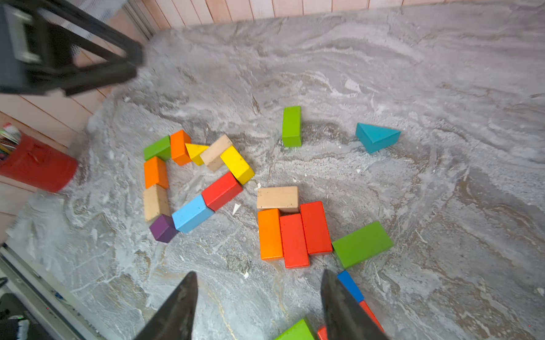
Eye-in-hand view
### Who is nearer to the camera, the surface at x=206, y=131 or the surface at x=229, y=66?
the surface at x=206, y=131

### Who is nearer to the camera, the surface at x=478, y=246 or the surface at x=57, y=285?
the surface at x=478, y=246

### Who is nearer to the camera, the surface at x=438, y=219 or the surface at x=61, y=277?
the surface at x=438, y=219

